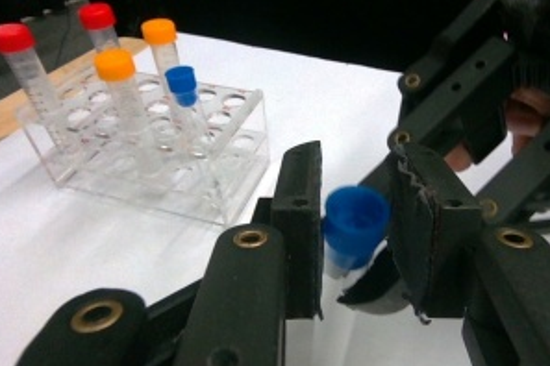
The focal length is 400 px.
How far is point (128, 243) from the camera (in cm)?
28.3
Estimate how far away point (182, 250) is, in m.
0.28
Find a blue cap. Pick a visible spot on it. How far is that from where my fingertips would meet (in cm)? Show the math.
Where the fingertips would meet: at (354, 190), depth ~ 11.4 cm
Blue cap: at (354, 219), depth ~ 10.8 cm
Ahead = object depth - fingertip depth = 10.8 - 11.4 = -0.6 cm
Right of the fingertips ~ 0.0 cm
Down from the fingertips ~ 0.7 cm
Straight-line distance = sqrt(ahead**2 + right**2 + down**2) = sqrt((-0.6)**2 + 0.0**2 + 0.7**2) = 0.9 cm
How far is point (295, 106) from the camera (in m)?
0.41
